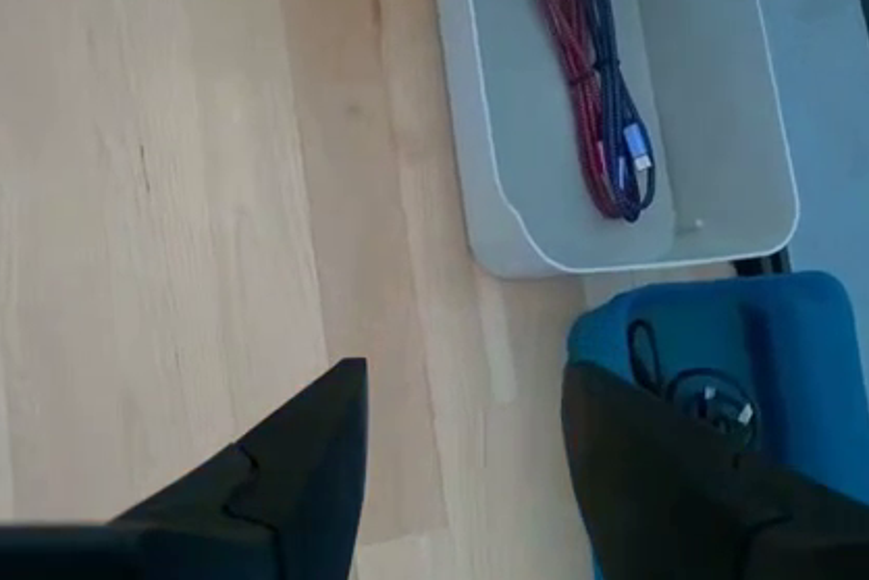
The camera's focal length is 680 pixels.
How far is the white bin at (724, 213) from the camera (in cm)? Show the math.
Real size ≈ 14.8 cm
Edge pixels: (452, 100), (767, 60)
Size in pixels = sqrt((767 - 452)^2 + (100 - 60)^2) = 318 px
Distance = focal length * real size / size in pixels = 680 * 14.8 / 318 = 31.6 cm
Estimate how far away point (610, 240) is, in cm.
36.7
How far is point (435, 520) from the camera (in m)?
0.325
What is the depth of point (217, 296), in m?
0.315
